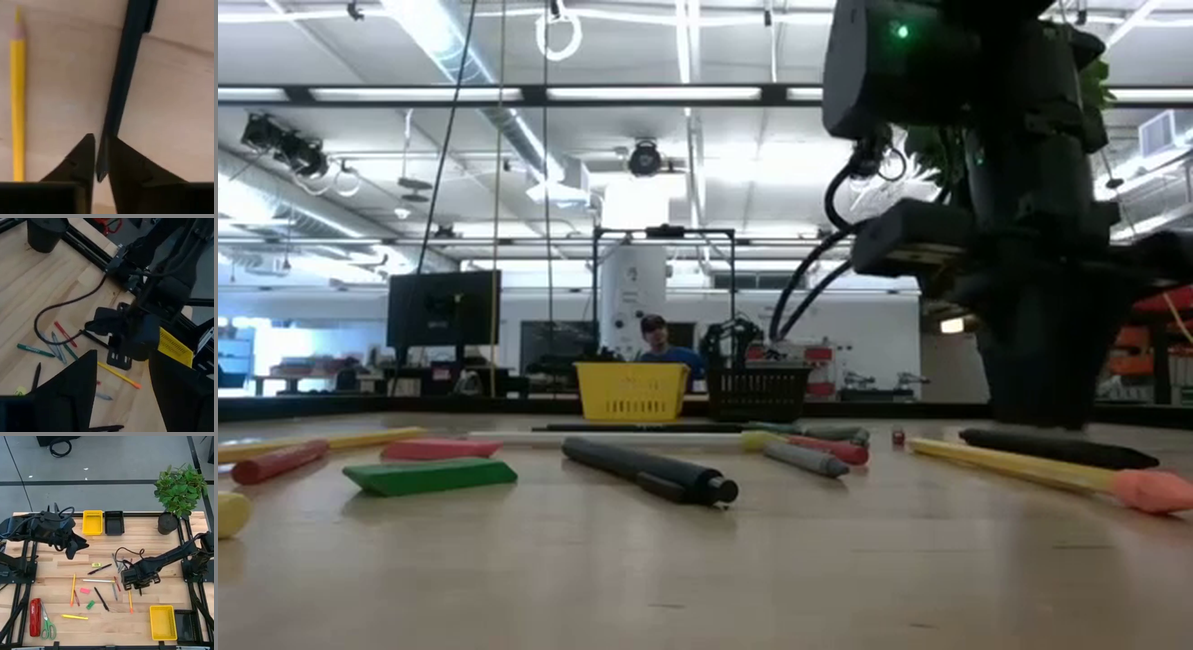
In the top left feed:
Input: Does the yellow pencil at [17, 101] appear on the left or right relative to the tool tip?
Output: left
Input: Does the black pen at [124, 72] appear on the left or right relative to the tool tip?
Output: right
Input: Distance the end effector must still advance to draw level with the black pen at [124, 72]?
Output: 0.008 metres
